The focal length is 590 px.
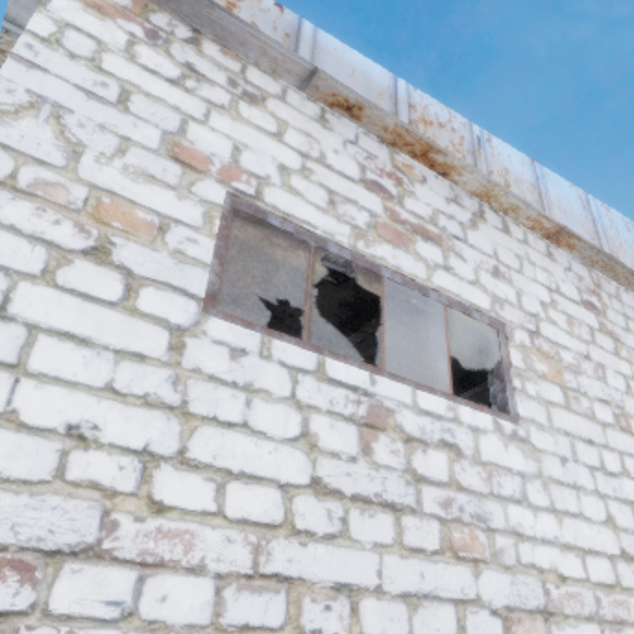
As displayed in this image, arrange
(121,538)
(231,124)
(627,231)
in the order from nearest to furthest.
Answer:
(121,538), (231,124), (627,231)

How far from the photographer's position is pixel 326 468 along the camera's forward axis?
370 centimetres

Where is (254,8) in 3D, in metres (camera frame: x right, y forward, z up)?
(-0.51, 4.99, 2.59)

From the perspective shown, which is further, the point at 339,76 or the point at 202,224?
the point at 339,76

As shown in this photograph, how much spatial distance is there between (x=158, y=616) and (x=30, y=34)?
11.7ft

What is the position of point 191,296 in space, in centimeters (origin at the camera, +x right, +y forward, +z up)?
(-75, 374, 13)

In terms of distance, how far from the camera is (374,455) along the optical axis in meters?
3.95

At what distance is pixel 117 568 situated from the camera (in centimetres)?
286

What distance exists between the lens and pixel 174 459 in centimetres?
323

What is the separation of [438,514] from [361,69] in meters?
4.02

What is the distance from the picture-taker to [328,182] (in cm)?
498

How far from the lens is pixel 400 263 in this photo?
502cm

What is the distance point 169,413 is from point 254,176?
6.59 feet

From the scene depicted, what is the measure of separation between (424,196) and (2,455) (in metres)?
4.19

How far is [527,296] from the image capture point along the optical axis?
595 cm

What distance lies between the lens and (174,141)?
4.24 m

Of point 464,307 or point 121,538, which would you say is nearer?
point 121,538

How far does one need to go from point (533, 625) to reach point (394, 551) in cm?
127

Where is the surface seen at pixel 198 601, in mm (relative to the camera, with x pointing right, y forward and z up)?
(-557, 2978, -1375)

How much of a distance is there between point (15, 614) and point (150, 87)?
3.35 metres

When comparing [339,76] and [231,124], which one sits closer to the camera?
[231,124]

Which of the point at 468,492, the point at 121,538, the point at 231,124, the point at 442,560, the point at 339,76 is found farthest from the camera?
the point at 339,76

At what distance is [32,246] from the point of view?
11.0 ft
